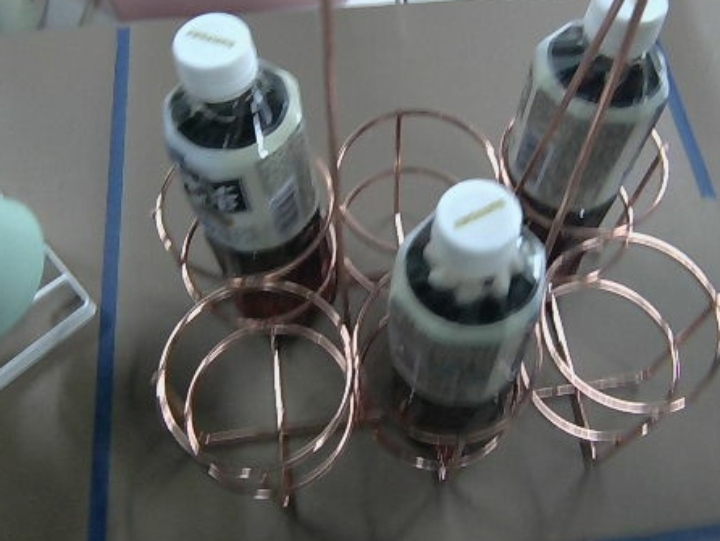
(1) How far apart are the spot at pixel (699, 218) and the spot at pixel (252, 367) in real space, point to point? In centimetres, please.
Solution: approximately 31.1 cm
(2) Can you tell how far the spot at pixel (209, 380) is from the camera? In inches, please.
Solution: approximately 17.9 in
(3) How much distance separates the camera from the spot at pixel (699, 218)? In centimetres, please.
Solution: approximately 49.7 cm
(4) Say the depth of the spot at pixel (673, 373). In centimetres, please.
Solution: approximately 44.8 cm
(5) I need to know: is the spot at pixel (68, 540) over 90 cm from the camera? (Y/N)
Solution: N
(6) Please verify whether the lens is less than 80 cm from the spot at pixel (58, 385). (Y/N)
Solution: Y
